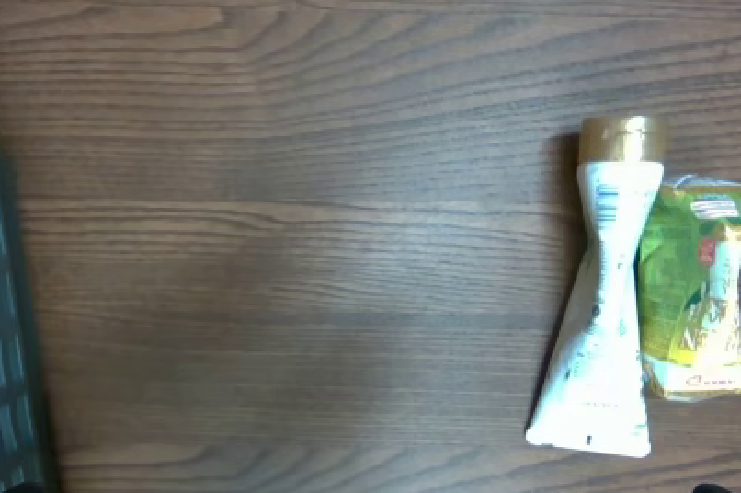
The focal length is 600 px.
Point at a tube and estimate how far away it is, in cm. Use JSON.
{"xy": [589, 409], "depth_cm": 37.6}
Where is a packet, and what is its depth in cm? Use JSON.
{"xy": [705, 206], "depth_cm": 33.5}
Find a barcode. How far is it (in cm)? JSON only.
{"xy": [605, 192], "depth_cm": 33.9}
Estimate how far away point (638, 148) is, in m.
0.329
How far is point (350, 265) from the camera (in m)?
0.394
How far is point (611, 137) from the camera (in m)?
0.334
